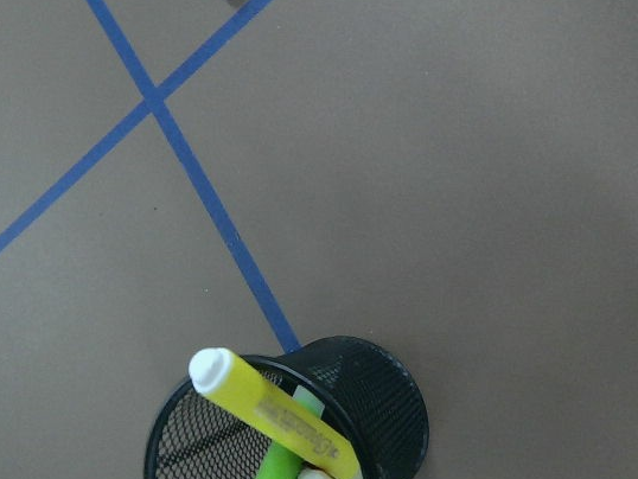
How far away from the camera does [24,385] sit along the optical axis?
358 millimetres

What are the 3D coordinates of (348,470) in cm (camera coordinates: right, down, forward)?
(1.1, 8.5, 20.0)

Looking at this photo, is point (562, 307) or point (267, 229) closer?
point (562, 307)

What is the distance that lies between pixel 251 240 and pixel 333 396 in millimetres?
133

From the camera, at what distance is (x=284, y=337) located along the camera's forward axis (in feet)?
0.948

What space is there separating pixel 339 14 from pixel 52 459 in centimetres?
32.1

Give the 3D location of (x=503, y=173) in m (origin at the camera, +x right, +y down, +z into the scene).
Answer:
(0.085, -0.030, 0.252)

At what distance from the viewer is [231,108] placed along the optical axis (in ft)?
1.011

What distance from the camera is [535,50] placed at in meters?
0.249

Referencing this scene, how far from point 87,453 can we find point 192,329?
111 mm

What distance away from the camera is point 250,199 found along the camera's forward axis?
0.301m

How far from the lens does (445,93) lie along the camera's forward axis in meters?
0.264

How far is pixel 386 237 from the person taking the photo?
0.890ft

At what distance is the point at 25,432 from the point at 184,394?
8.82 inches

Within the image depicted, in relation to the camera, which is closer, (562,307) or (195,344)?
(562,307)

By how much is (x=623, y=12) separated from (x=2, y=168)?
378 millimetres

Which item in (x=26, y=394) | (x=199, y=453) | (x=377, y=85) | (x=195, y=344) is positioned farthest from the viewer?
(x=26, y=394)

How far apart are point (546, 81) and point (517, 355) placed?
0.124m

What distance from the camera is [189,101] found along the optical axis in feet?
1.048

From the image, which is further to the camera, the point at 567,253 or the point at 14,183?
the point at 14,183

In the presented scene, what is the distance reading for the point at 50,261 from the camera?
35.5cm

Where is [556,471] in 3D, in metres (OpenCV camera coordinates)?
(0.103, 0.101, 0.237)

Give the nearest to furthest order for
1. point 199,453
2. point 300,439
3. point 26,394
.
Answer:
1. point 300,439
2. point 199,453
3. point 26,394
